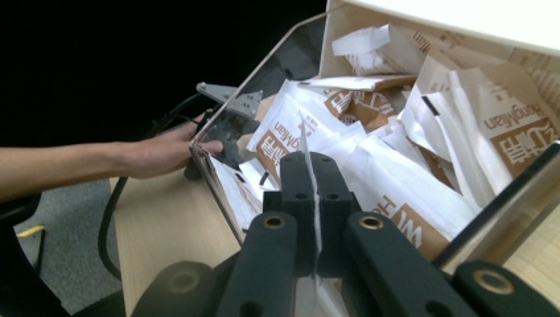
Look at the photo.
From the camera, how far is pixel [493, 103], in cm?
11.7

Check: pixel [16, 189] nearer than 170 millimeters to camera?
nope

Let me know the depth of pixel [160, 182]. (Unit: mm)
448

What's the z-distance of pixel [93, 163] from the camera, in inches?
13.8

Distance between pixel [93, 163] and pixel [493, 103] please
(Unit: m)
0.395

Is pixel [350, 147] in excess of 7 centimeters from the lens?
yep

